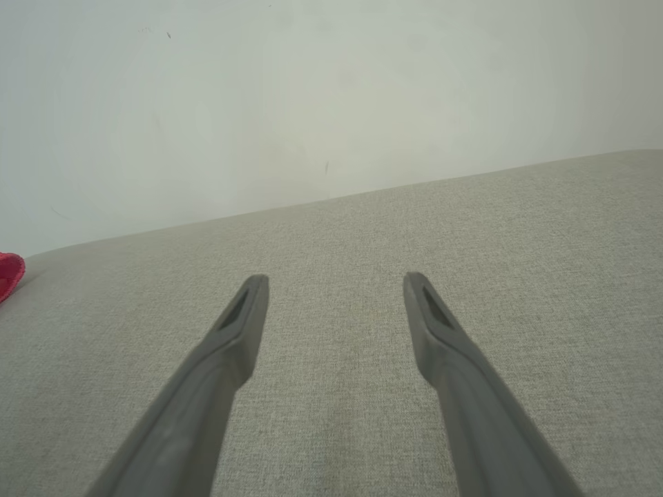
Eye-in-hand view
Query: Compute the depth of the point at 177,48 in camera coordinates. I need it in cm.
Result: Close to 52.6 cm.
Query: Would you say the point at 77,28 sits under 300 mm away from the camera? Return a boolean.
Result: false
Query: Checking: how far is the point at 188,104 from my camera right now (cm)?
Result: The camera is 56.7 cm from the point at 188,104.
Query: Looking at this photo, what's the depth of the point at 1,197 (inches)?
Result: The depth is 28.1 in.
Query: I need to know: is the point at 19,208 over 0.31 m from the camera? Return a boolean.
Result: true
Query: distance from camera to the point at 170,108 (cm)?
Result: 57.4 cm or so.
